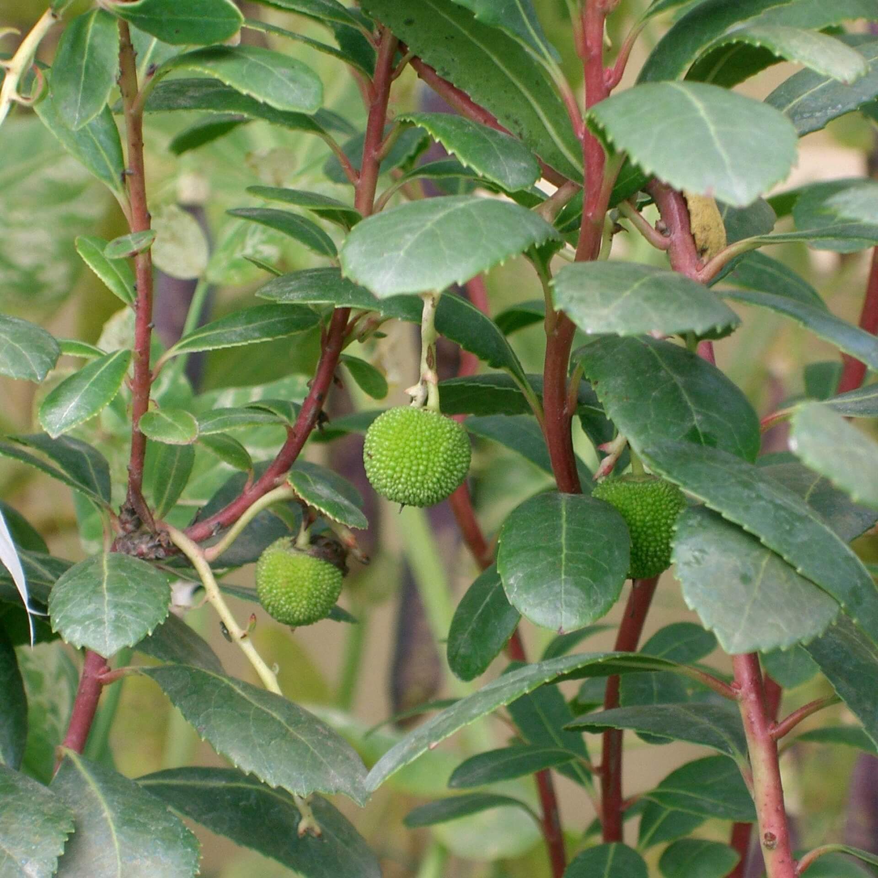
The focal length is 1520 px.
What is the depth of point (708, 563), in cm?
20.0
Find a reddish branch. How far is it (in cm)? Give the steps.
Position in the image: (140, 267)
Edge pixels: (122, 21), (147, 523)
Size in pixels = √((147 - 122)² + (523 - 21)²) = 503 px
Physical size ≈ 8.0 cm
Depth = focal length · physical size / size in pixels = 1520 · 8.0 / 503 = 24.2 cm
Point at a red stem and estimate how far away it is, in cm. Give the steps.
Position in the image: (611, 701)
Edge pixels: (606, 840), (637, 580)
Size in pixels = √((637 - 606)² + (840 - 580)²) = 262 px
Physical size ≈ 4.8 cm
Depth = focal length · physical size / size in pixels = 1520 · 4.8 / 262 = 27.8 cm
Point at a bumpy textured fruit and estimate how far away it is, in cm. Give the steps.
Position in the image: (415, 456)
Edge pixels: (362, 448), (469, 463)
Size in pixels = √((469 - 362)² + (463 - 448)²) = 108 px
Physical size ≈ 1.7 cm
Depth = focal length · physical size / size in pixels = 1520 · 1.7 / 108 = 23.9 cm
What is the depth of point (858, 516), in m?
0.229
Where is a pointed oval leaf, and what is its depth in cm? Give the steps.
Position in the image: (263, 733)
Edge pixels: (142, 668), (365, 795)
Size in pixels = √((365 - 142)² + (795 - 668)²) = 257 px
Physical size ≈ 3.9 cm
Depth = focal length · physical size / size in pixels = 1520 · 3.9 / 257 = 23.1 cm
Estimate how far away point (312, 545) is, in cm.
26.5
